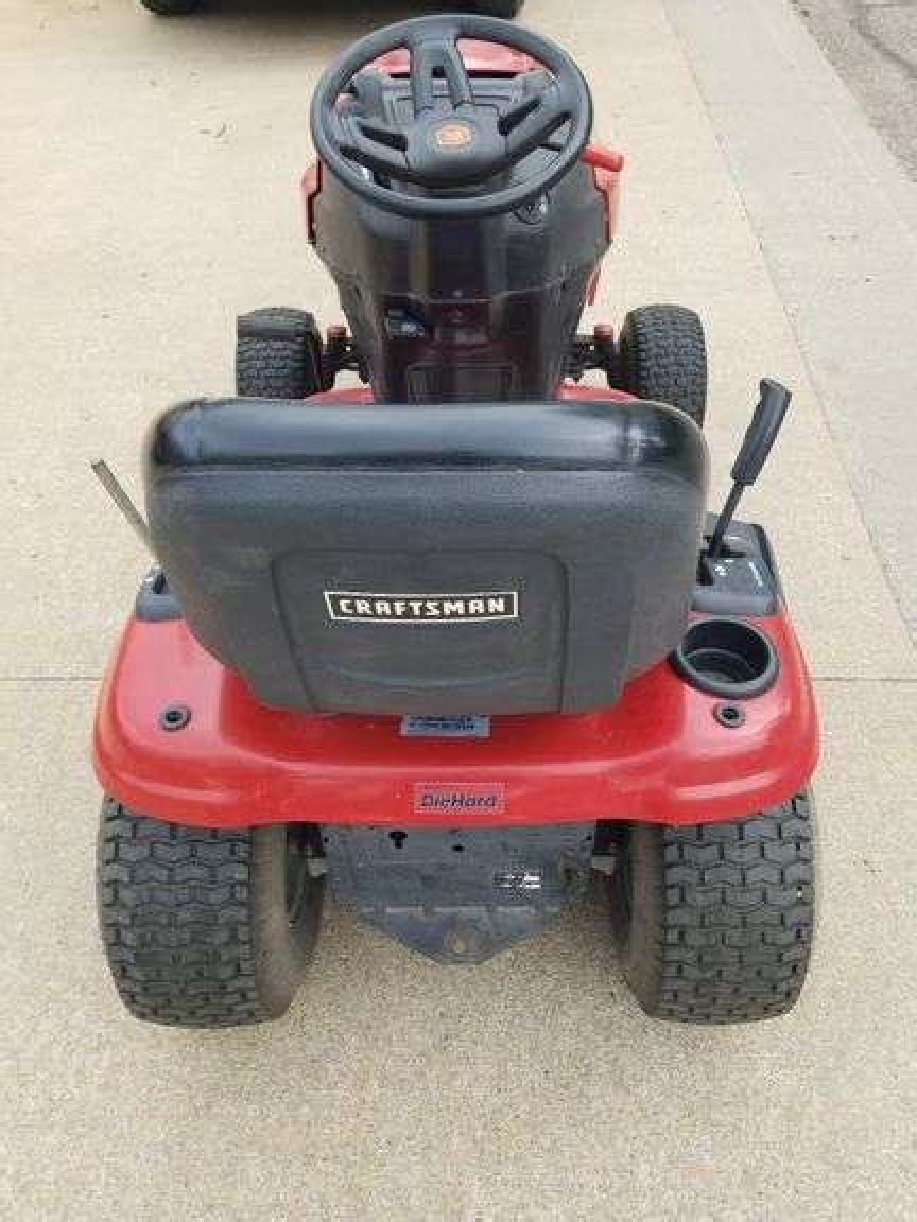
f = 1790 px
Tell me if the cup holder is wider than 0.71 ft. (yes/no) no
Work out how far the red mower body is from the camera's viewpoint. A rough figure will do. roughly 6 ft
camera to the black engine cover distance pls
A rough figure will do. roughly 7 ft
Please tell me the depth of the black mower seat as seen from the camera. A rough figure will do. roughly 5 ft
